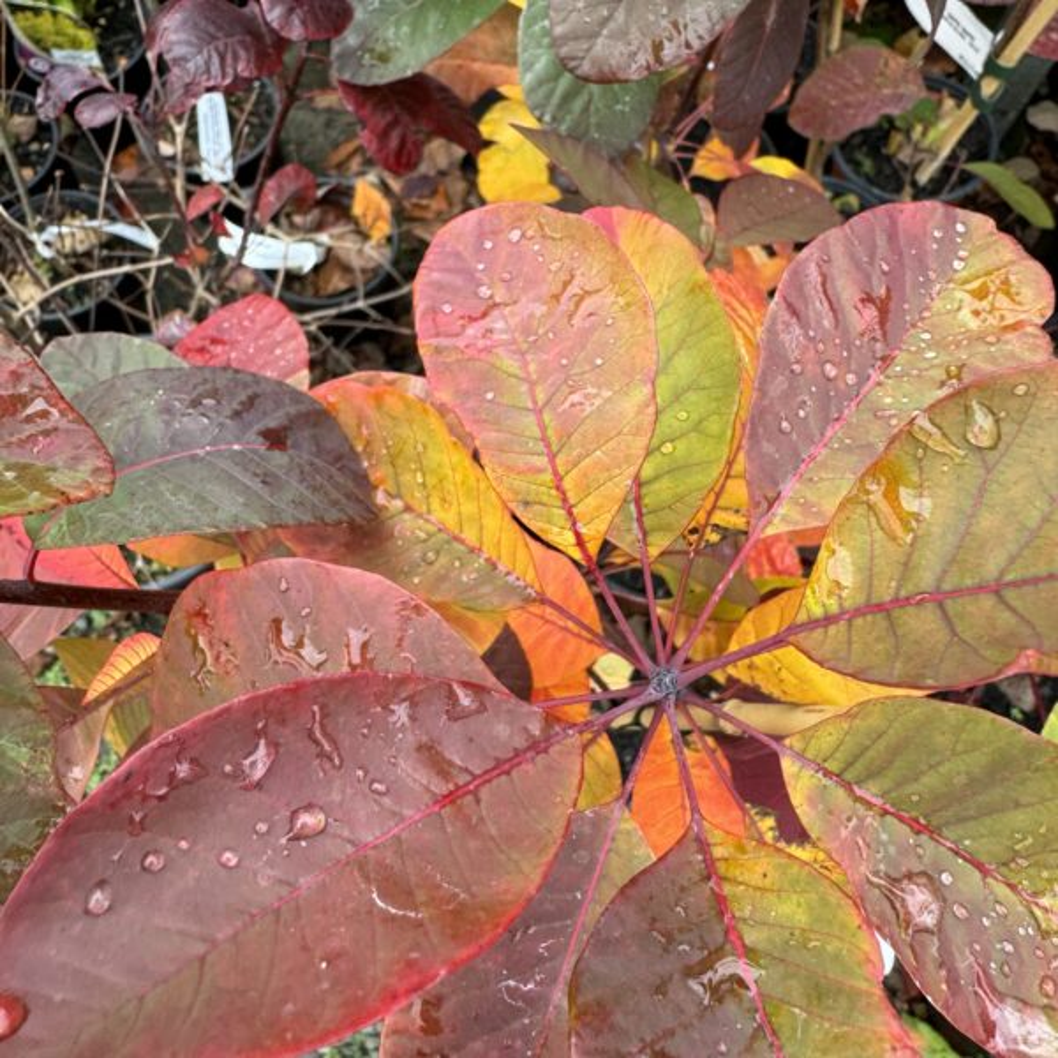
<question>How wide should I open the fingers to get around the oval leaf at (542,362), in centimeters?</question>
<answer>5.4 centimeters</answer>
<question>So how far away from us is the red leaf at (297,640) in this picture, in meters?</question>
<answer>0.346 meters</answer>
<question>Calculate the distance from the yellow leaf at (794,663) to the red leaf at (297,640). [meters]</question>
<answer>0.144 meters</answer>
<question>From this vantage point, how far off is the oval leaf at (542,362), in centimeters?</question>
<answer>37.8 centimeters</answer>
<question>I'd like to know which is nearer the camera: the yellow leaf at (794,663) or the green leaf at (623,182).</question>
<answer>the yellow leaf</answer>
